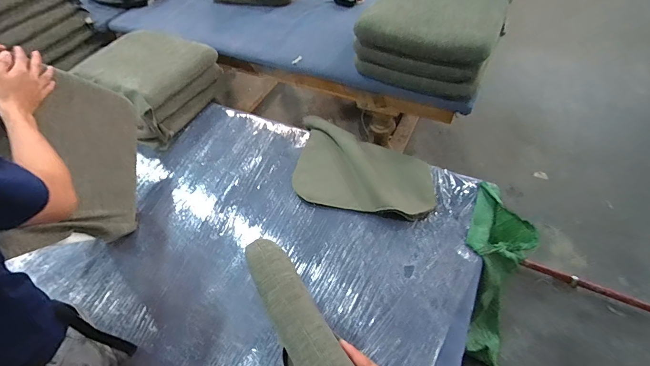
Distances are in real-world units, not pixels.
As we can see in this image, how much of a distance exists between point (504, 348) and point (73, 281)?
1481 millimetres

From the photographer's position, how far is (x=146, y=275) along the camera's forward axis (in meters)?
0.958

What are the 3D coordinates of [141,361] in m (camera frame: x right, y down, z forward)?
(-0.439, 0.426, 0.824)

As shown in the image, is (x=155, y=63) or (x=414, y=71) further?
(x=155, y=63)

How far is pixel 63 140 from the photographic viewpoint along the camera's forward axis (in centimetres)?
83.6

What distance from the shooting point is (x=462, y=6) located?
3.645ft

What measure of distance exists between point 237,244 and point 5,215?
1.994ft

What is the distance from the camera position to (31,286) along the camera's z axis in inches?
23.40

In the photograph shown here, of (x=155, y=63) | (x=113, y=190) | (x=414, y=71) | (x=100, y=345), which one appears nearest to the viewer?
(x=100, y=345)

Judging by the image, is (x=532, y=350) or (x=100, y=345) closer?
(x=100, y=345)

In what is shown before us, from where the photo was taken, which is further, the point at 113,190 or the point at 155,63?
the point at 155,63

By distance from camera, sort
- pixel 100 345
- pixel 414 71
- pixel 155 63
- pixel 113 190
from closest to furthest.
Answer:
1. pixel 100 345
2. pixel 113 190
3. pixel 414 71
4. pixel 155 63

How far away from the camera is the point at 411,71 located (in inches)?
45.40

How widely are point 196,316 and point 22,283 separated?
1.278 feet

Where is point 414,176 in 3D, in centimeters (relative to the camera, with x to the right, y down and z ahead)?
(28.2, -2.2, 108.4)

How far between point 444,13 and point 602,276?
1.336 meters

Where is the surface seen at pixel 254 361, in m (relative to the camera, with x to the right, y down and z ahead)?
(-0.166, 0.418, 0.808)

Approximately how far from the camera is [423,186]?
1.078m

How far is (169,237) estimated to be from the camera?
104.0 cm

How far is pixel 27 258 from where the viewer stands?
1028mm

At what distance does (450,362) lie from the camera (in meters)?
0.795

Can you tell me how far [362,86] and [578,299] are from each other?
1.243 m

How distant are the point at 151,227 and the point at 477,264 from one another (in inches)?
38.08
